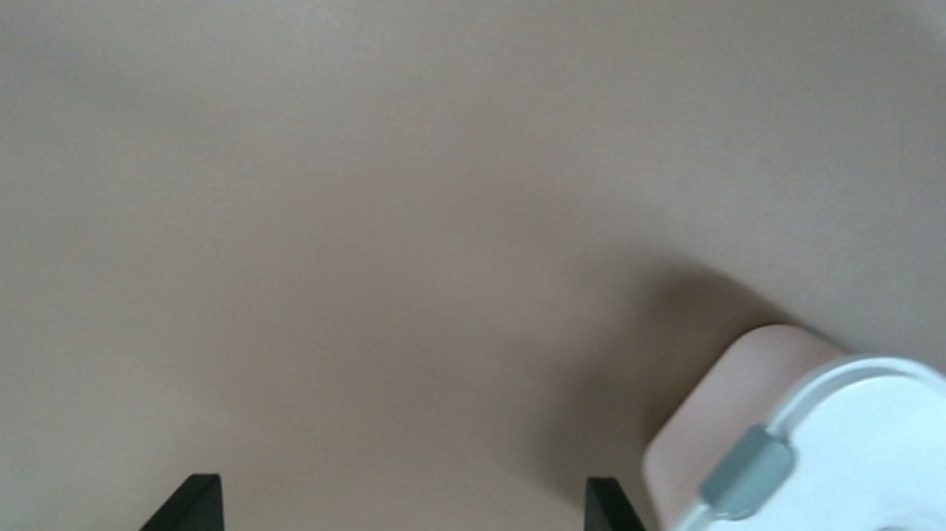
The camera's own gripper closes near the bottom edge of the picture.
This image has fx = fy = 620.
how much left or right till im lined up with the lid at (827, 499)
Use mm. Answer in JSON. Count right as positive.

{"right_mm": 269}

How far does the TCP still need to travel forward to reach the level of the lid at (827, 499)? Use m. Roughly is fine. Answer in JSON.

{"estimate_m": 0.24}

